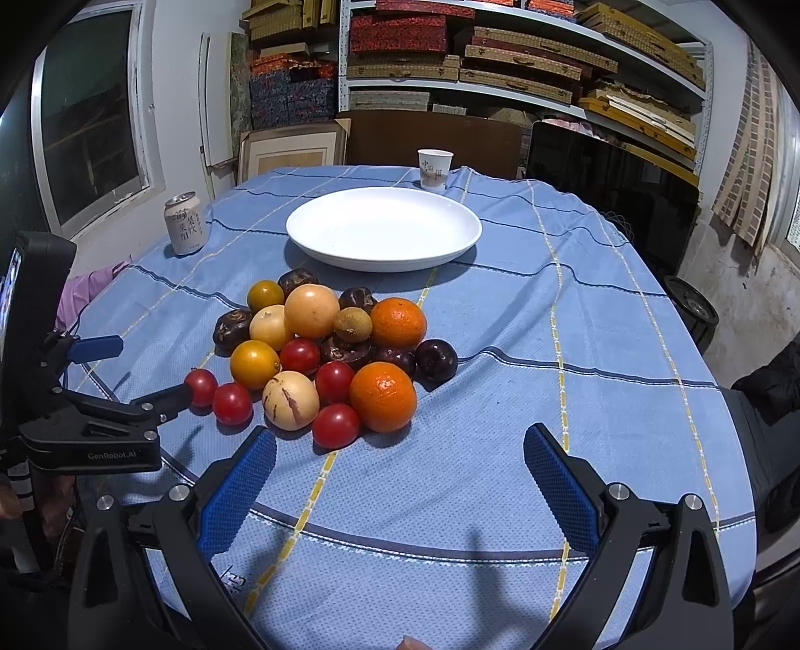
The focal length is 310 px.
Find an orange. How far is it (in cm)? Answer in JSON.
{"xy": [381, 391], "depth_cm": 18.0}
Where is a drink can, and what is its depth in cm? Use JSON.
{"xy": [187, 229], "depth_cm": 35.4}
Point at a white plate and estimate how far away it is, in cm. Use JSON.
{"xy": [365, 229], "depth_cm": 41.0}
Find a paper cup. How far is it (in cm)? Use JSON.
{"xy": [434, 161], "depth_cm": 53.6}
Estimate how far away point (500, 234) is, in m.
0.44
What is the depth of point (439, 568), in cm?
13.1
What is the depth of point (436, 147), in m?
1.22
